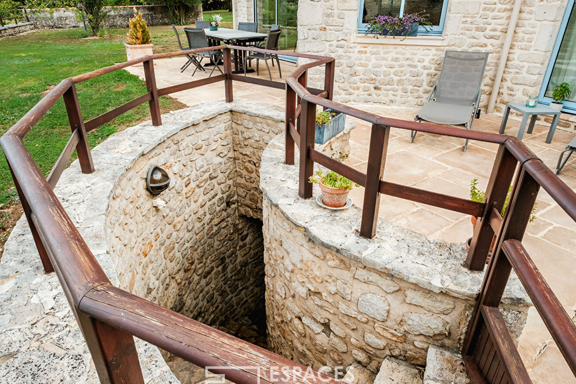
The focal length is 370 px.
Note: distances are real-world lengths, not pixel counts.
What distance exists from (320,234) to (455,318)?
2.90 feet

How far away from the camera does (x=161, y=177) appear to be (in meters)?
3.71

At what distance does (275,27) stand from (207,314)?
5968 millimetres

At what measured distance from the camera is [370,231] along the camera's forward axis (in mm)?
2282

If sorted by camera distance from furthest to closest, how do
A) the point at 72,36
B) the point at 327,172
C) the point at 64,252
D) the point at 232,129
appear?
the point at 72,36
the point at 232,129
the point at 327,172
the point at 64,252

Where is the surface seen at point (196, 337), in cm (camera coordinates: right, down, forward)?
(-17, 27, 71)

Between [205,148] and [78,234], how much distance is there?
400 centimetres

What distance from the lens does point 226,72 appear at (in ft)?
16.2

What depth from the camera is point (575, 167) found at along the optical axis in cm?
385

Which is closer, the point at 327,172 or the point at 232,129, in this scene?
the point at 327,172

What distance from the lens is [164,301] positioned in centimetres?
406

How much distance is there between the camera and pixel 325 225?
8.03ft

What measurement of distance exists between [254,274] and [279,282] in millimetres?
3381

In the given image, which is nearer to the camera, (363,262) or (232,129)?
(363,262)

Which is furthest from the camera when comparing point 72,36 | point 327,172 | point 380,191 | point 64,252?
point 72,36

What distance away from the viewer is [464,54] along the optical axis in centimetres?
527

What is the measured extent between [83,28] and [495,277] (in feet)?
71.6

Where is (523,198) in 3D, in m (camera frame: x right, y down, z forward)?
(0.93, 0.03, 1.46)

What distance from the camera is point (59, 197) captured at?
109 inches

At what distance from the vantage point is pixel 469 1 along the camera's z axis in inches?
207

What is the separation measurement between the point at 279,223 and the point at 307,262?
393mm

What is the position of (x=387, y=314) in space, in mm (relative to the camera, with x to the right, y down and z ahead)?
(604, 741, 2257)
